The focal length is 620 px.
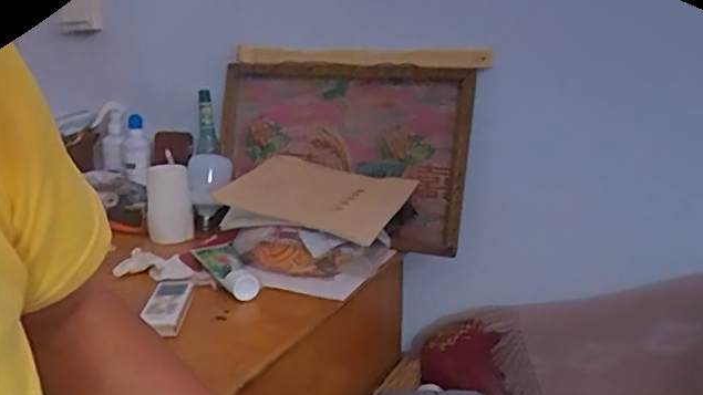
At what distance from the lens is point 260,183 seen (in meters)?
1.000

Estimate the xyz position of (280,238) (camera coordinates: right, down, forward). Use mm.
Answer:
(-97, 56, 850)

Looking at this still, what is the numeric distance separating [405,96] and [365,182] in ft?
0.466

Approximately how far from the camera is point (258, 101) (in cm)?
107.5

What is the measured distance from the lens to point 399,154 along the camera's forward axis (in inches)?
38.48

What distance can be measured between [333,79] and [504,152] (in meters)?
0.302

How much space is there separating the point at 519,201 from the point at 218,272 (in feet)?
1.608

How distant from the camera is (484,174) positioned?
1125 millimetres

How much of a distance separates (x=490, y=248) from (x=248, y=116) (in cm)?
51.3

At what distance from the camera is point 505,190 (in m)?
1.048

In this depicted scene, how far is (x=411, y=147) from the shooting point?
961mm

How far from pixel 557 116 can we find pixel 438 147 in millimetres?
204

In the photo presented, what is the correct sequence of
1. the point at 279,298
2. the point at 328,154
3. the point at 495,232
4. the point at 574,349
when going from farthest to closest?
1. the point at 495,232
2. the point at 328,154
3. the point at 574,349
4. the point at 279,298

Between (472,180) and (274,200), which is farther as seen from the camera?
(472,180)

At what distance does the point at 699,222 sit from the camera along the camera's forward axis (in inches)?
24.28

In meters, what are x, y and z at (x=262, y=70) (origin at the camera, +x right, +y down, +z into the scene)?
(-0.149, -0.214, 1.050)

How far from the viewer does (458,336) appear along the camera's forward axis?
95.8cm

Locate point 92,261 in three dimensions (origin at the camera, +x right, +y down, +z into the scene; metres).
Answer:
(-0.134, 0.033, 0.321)

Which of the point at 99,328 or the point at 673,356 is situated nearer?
the point at 99,328

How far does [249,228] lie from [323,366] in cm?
22.1

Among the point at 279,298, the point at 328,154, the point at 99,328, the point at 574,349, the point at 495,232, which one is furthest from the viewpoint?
the point at 495,232

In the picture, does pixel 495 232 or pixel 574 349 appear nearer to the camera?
pixel 574 349

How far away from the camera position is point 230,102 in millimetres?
1074
